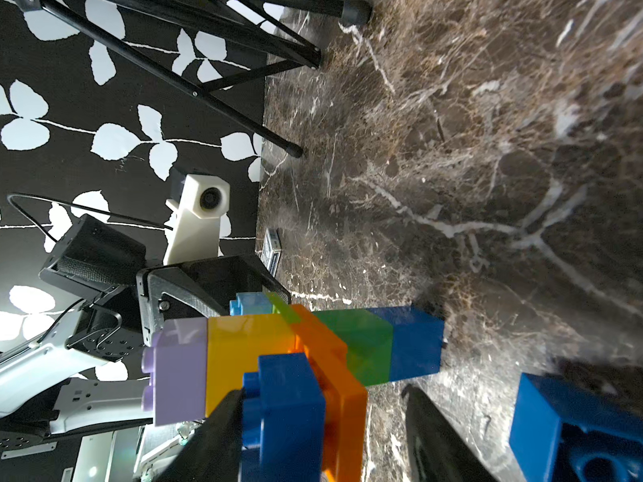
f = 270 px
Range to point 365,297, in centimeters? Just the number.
24.9
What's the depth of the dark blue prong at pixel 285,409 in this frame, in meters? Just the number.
0.078
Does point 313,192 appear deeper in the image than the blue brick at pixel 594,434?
yes
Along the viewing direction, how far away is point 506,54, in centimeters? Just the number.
14.1
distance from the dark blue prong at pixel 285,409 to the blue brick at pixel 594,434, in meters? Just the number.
0.106
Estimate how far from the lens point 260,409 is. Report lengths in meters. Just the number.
0.080
